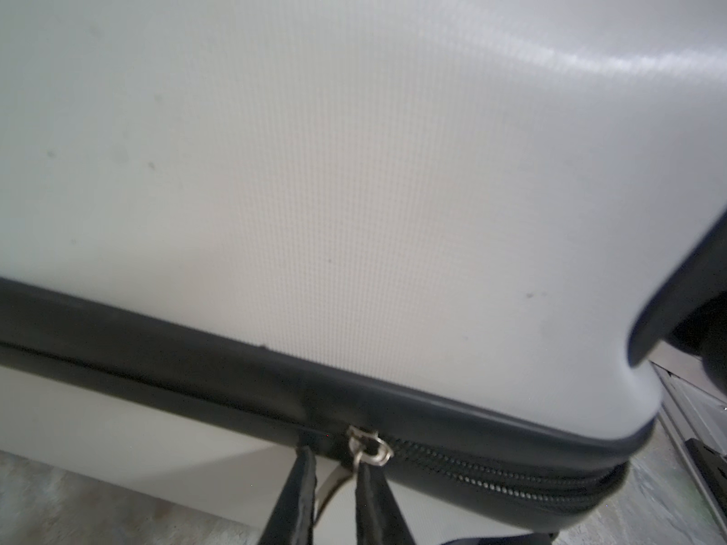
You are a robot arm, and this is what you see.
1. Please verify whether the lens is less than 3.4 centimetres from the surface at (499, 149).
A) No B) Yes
A
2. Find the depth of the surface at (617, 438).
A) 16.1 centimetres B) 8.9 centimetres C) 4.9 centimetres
B
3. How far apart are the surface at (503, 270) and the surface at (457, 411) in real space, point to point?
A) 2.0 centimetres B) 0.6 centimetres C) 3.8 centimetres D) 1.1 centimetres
C
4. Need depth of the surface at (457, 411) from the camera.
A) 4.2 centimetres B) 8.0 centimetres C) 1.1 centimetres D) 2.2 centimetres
B
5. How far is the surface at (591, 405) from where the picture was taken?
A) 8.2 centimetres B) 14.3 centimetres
A
